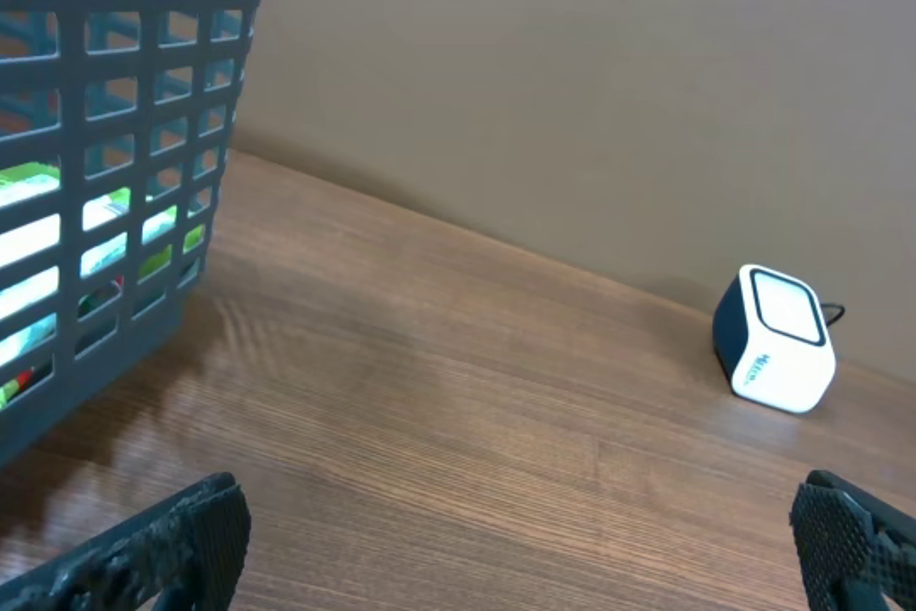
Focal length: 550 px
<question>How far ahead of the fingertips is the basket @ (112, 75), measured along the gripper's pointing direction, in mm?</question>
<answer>135 millimeters</answer>
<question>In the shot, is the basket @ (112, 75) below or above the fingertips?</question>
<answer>above</answer>
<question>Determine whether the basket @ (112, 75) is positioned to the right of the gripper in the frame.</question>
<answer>no</answer>
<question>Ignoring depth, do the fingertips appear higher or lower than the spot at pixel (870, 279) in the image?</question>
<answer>lower</answer>
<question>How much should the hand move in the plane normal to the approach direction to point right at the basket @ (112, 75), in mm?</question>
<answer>143 millimeters left and 61 millimeters up</answer>
